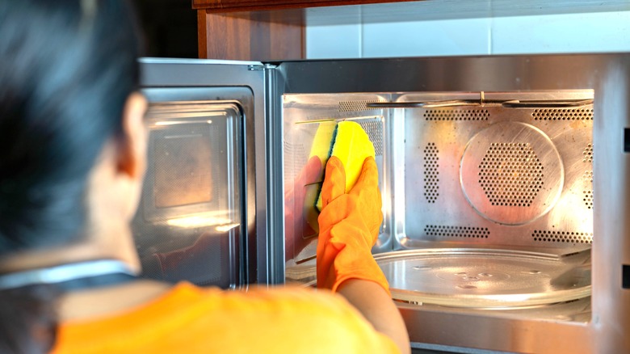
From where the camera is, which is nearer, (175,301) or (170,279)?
(175,301)

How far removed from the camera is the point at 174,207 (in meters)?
1.03

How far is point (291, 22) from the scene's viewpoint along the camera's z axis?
4.62 feet

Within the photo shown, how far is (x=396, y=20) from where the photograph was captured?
1438 mm

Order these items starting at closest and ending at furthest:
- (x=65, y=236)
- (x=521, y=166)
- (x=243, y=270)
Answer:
(x=65, y=236) < (x=243, y=270) < (x=521, y=166)

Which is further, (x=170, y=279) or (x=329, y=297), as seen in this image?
(x=170, y=279)

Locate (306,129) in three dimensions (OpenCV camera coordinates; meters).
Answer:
(-0.01, -0.07, 1.19)

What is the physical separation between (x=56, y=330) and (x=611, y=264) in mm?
679

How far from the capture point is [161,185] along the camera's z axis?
3.32ft

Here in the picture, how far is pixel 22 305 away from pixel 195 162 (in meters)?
0.55

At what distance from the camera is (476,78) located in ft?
3.16

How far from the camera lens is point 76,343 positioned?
1.61 ft

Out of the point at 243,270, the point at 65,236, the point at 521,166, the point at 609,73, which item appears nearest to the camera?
the point at 65,236

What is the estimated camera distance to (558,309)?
1.04m

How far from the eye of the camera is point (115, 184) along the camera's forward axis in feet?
1.76

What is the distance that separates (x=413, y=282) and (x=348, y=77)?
36 centimetres

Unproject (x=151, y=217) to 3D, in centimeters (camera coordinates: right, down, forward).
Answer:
(-22, 5, 100)

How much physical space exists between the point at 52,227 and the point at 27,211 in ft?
0.06

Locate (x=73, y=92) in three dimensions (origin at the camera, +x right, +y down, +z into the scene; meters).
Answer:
(-0.15, -0.05, 0.47)

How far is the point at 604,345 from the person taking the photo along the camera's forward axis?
936 millimetres

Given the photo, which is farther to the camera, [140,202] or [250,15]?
[250,15]

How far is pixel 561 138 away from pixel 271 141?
50cm

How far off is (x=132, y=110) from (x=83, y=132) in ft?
0.15
